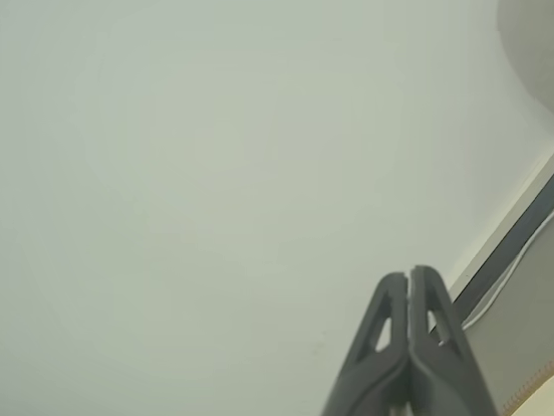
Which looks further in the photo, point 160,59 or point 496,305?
point 496,305

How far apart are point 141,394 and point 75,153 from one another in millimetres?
459

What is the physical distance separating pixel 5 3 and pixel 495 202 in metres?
0.681

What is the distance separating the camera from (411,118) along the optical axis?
67.7 centimetres

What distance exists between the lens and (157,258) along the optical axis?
2.606ft

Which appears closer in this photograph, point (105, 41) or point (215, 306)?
point (105, 41)

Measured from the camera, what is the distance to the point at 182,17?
62.6cm

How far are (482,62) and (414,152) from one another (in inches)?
6.12

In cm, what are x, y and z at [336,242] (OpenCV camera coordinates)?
(9.1, 5.3, 78.1)

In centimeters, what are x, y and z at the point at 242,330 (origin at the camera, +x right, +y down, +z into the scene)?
(-6.0, 20.7, 86.7)

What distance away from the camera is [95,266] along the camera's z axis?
2.625 feet

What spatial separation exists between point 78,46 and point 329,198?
0.357 meters

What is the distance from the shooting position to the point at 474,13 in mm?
607

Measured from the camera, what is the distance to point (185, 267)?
802mm

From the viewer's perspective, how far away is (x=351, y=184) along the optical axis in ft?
2.397

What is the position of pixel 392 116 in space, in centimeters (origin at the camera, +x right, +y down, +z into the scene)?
(15.8, -13.1, 67.7)

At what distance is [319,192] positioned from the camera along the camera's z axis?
2.419 ft

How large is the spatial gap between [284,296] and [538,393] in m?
0.462

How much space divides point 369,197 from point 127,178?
0.333 m

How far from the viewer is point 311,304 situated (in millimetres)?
843
